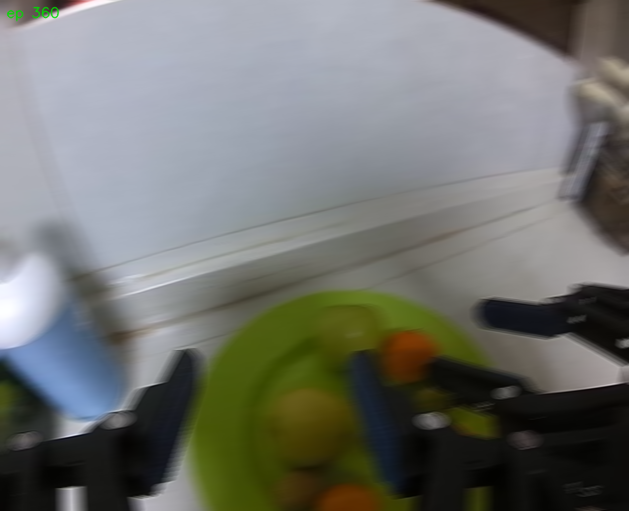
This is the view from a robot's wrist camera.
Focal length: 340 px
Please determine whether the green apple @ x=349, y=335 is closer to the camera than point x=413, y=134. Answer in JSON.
{"answer": true}
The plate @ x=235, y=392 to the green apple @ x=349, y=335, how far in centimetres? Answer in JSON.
{"answer_cm": 8.5}
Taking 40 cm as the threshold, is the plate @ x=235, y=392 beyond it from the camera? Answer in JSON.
{"answer": false}
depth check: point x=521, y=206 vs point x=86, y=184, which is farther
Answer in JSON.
{"answer": "point x=521, y=206"}
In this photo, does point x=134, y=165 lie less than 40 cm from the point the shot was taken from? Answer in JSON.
{"answer": true}
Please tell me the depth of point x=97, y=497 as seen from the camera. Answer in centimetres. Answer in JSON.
{"answer_cm": 4.3}
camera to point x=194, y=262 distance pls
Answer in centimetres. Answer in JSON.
{"answer_cm": 25.1}
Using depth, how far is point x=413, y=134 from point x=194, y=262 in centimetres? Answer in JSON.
{"answer_cm": 21.8}
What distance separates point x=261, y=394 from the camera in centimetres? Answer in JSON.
{"answer_cm": 21.4}
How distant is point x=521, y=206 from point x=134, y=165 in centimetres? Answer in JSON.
{"answer_cm": 49.5}
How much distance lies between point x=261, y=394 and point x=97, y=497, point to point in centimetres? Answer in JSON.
{"answer_cm": 17.7}
